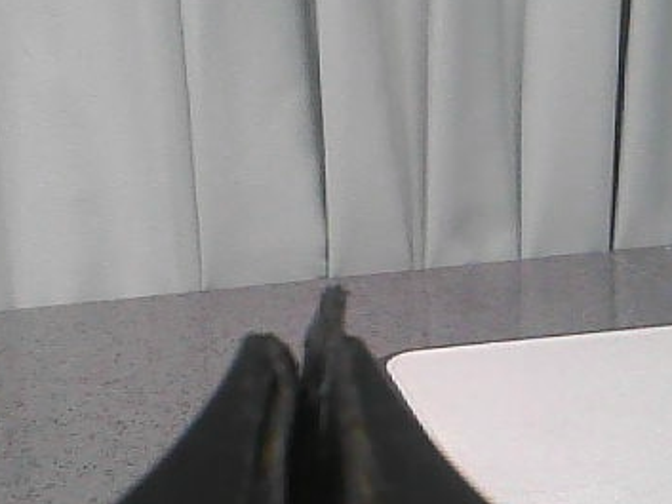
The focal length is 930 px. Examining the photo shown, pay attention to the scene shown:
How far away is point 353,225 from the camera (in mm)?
854

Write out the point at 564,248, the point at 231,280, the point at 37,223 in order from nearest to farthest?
the point at 37,223
the point at 231,280
the point at 564,248

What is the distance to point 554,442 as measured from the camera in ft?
1.773

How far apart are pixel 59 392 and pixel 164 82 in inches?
10.96

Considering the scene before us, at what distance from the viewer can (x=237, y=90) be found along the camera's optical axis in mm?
796

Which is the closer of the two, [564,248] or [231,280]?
[231,280]

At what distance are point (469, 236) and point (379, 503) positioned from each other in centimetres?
81.8

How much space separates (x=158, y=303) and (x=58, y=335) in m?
0.099

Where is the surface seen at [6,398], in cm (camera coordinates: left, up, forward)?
(22.2, -9.8, 63.3)

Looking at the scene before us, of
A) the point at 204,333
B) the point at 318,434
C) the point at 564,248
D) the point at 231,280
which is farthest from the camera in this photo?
the point at 564,248

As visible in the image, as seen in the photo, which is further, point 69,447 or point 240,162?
point 240,162

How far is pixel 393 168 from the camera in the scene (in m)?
0.846

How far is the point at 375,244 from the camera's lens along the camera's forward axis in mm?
865

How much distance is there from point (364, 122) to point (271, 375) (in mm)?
730

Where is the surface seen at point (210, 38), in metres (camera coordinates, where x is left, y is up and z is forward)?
(0.106, 0.180, 0.777)

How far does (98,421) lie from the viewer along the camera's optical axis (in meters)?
0.598

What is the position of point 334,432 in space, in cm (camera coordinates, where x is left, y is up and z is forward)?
(0.0, -1.9, 10.0)

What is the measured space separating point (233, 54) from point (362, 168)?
155 millimetres

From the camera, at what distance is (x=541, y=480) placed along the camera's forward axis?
50.2cm

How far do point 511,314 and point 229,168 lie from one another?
0.270 meters

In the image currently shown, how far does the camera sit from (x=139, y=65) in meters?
0.769

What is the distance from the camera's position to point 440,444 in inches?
21.45
